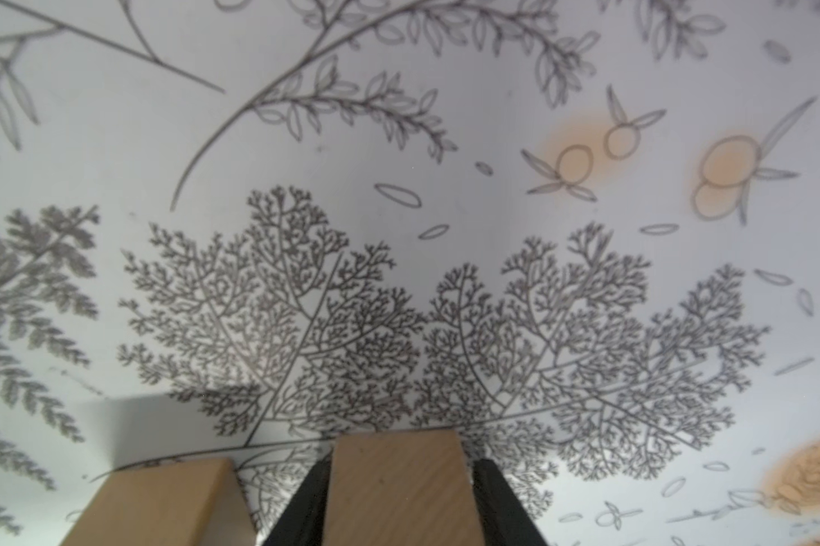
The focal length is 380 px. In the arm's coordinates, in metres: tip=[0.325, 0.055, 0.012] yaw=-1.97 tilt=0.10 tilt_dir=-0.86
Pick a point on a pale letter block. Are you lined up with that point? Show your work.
Pale letter block: at (397, 503)
Where the gripper would land: (400, 477)
Gap right in the image ~ -0.002 m
Gap up in the image ~ 0.011 m, after correcting for the viewing angle (in raw pixels, the point is below the landing spot)
Image right, in the arm's axes = (cos(yaw), sin(yaw)) = (cos(-1.97), sin(-1.97)) = (-0.389, -0.921)
Image up, in the arm's axes = (-sin(yaw), cos(yaw)) = (0.921, -0.389)
Move = gap right * image right + gap up * image up = -0.002 * (-0.389, -0.921) + 0.011 * (0.921, -0.389) = (0.011, -0.002) m
New position = tip + move = (0.325, 0.055) + (0.011, -0.002) = (0.336, 0.053) m
Distance to move = sqrt(0.011**2 + (-0.002)**2) = 0.011 m
Lined up (within 0.02 m)? 0.011 < 0.02, so yes
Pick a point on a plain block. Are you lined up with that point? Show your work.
Plain block: at (156, 528)
Where the gripper would land: (400, 477)
Gap right in the image ~ -0.050 m
Gap up in the image ~ 0.007 m, after correcting for the viewing angle (in raw pixels, the point is below the landing spot)
Image right, in the arm's axes = (cos(yaw), sin(yaw)) = (cos(-1.97), sin(-1.97)) = (-0.389, -0.921)
Image up, in the arm's axes = (-sin(yaw), cos(yaw)) = (0.921, -0.389)
Move = gap right * image right + gap up * image up = -0.050 * (-0.389, -0.921) + 0.007 * (0.921, -0.389) = (0.026, 0.043) m
New position = tip + move = (0.325, 0.055) + (0.026, 0.043) = (0.351, 0.098) m
Distance to move = sqrt(0.026**2 + 0.043**2) = 0.050 m
Lined up (within 0.02 m)? 0.050 >= 0.02, so no
